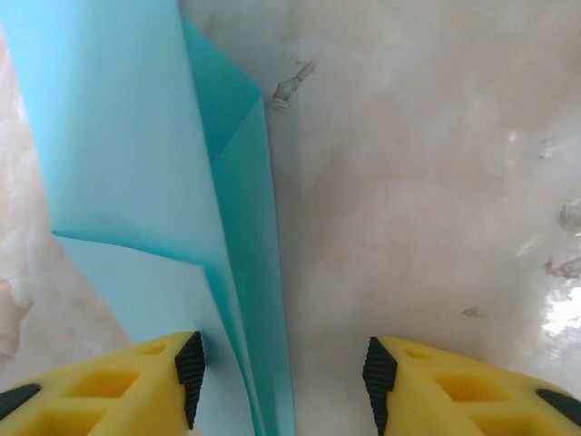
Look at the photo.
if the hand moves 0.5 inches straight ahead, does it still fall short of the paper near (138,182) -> Yep.
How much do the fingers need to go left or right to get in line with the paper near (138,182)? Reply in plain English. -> 1.8 inches left, approximately.
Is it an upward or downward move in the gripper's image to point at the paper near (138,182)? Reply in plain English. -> It's up.
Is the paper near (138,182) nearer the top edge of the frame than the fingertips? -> Yep.
